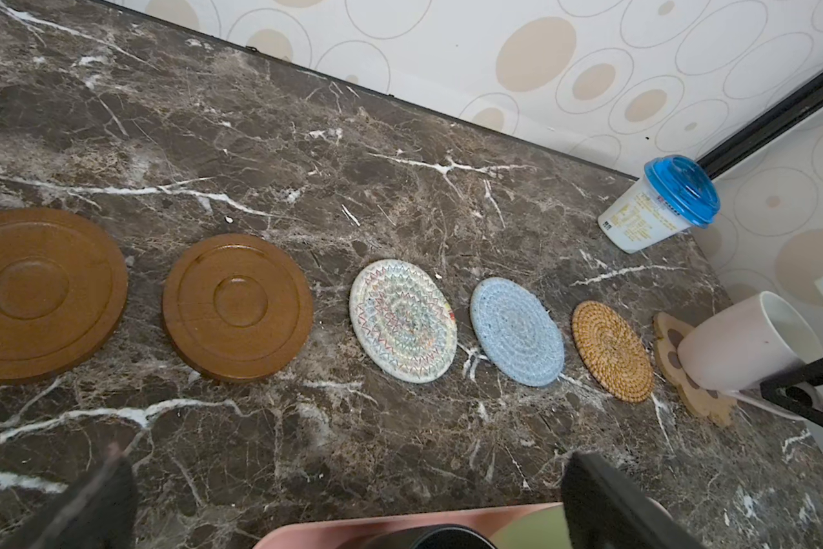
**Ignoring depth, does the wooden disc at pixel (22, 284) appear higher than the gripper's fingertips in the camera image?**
yes

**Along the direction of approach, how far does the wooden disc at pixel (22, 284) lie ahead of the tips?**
approx. 16.5 cm

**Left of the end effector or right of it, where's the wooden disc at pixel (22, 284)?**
left

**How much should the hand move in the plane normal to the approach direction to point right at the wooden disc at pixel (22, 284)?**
20.3 cm to the left; 5.9 cm down

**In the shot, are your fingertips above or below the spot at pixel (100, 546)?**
above

